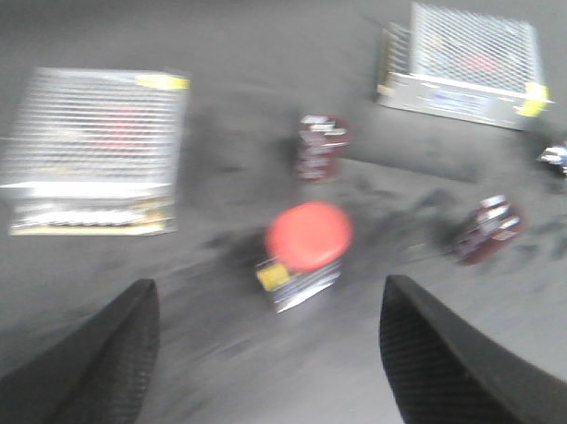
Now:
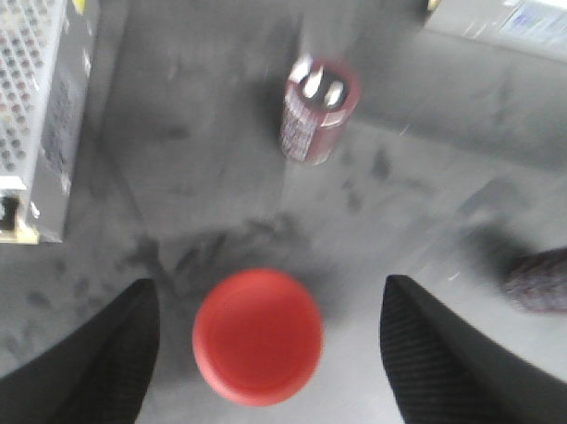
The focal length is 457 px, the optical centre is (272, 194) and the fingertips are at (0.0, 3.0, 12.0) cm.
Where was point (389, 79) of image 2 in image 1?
[361, 135]
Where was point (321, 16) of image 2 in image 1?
[314, 101]
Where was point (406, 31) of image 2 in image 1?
[366, 107]
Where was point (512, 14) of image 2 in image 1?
[434, 93]
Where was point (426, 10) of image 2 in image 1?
[377, 93]
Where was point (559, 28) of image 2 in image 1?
[464, 100]
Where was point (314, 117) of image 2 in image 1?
[325, 141]
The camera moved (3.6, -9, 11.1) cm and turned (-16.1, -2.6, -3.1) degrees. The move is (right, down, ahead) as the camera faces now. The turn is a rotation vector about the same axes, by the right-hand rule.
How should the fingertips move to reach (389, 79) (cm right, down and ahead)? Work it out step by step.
Match in image 1: (361, 135)
Lens distortion: small
Corrected for the turn = (361, 135) rotated by (16.1, 2.6, 3.1) degrees = (398, 1)
Disparity in y = 1 - 79 = -78 px
Pixels from centre = 1 - 194 = -193 px
Depth = (focal length × move down - pixels from centre × move ahead) / disparity = (457 × (-9) - (-193) × 11.1) / (-78) = (-4113 - (-2142.3)) / (-78) = -1970.7 / (-78) = 25.3 cm
Right of the camera = (x - centre x) × depth / focal length = (389 - 272) × 25.3 / 457 = 6.5 cm
Down from the camera = (y - centre y) × depth / focal length = (79 - 194) × 25.3 / 457 = -6.4 cm
Offset = (right, down, depth) - fingertips = (6.5, -6.4, 25.3) - (0.0, 3.0, 12.0) = (6.5, -9.4, 13.3) cm
Would closing now pinch that exact spot? no
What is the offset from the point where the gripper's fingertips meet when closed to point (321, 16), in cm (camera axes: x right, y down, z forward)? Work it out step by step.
Match in image 1: (314, 101)
Lens distortion: small
Corrected for the turn = (314, 101) rotated by (16.1, 2.6, 3.1) degrees = (350, -42)
Disparity in y = -42 - 16 = -58 px
Pixels from centre = -42 - 194 = -236 px
Depth = (focal length × move down - pixels from centre × move ahead) / disparity = (457 × (-9) - (-236) × 11.1) / (-58) = (-4113 - (-2619.6)) / (-58) = -1493.4 / (-58) = 25.7 cm
Right of the camera = (x - centre x) × depth / focal length = (321 - 272) × 25.7 / 457 = 2.8 cm
Down from the camera = (y - centre y) × depth / focal length = (16 - 194) × 25.7 / 457 = -10.0 cm
Offset = (right, down, depth) - fingertips = (2.8, -10.0, 25.7) - (0.0, 3.0, 12.0) = (2.8, -13.0, 13.7) cm
Would closing now pinch that exact spot? no
